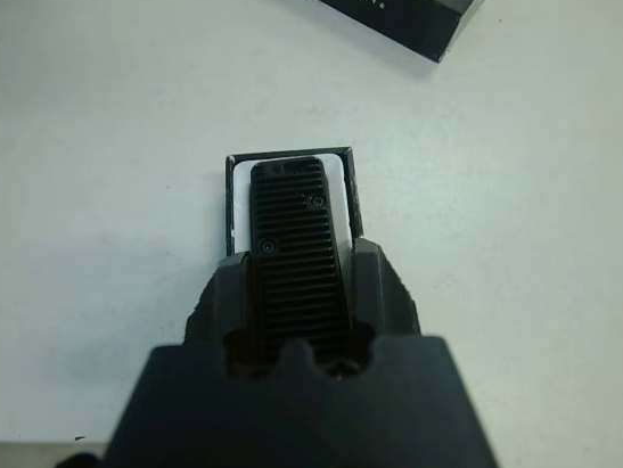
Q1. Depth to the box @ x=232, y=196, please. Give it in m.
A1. 0.125m

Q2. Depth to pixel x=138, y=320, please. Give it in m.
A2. 0.129m

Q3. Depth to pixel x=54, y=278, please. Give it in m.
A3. 0.132m

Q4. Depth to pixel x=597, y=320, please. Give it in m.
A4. 0.139m

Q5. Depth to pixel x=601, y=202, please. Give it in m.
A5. 0.157m

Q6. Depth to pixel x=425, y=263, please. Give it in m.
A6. 0.143m

